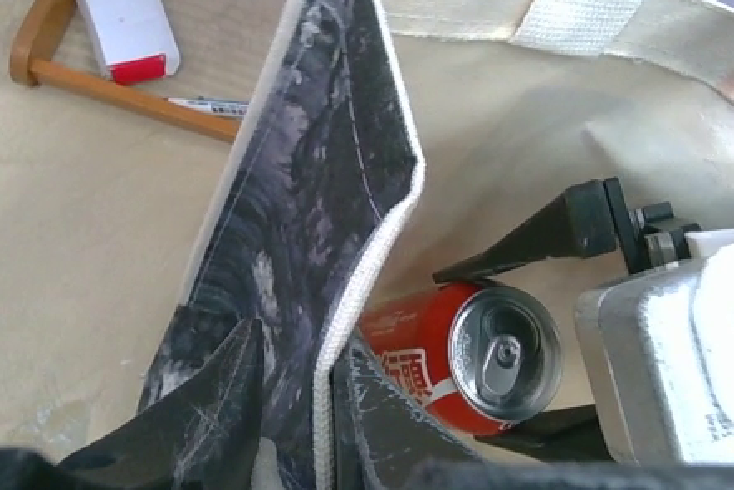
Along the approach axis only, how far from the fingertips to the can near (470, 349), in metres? 0.057 metres.
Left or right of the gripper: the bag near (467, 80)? Right.
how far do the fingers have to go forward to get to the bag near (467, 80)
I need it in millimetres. 103 millimetres.
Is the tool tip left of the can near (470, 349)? Yes.
